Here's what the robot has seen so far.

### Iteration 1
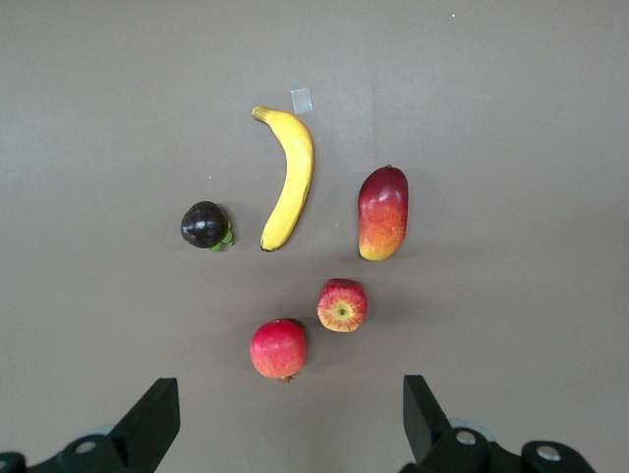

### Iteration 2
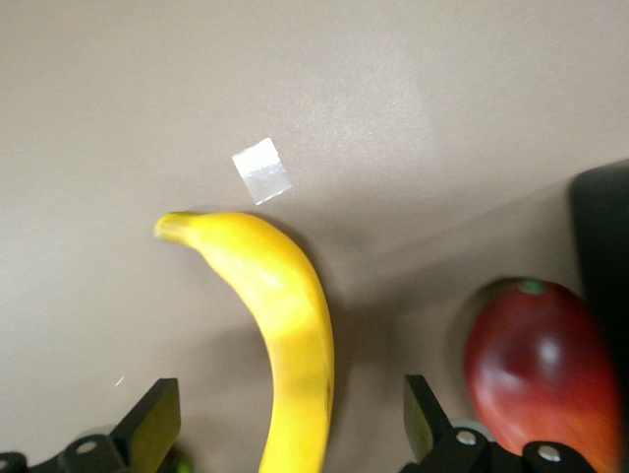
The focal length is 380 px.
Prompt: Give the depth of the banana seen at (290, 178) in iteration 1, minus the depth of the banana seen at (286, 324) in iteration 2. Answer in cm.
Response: 29.9

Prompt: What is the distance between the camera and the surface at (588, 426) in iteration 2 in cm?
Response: 15.6

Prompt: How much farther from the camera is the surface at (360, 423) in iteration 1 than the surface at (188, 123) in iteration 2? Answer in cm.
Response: 37.5

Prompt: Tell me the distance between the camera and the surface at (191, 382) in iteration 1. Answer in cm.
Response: 59.1

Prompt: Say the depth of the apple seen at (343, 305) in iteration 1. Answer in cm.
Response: 48.4

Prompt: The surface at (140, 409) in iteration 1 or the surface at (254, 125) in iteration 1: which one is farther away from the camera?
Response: surface at (254, 125) in iteration 1

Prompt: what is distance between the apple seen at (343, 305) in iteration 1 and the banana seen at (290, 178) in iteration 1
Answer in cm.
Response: 17.3

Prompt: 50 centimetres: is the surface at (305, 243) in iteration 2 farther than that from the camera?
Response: no

